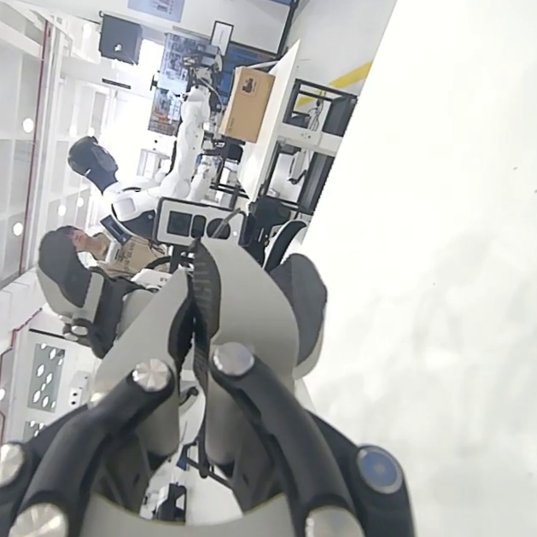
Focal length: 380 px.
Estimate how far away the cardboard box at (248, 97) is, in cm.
159.5
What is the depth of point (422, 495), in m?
0.266
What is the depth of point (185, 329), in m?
0.113
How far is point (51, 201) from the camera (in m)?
5.668
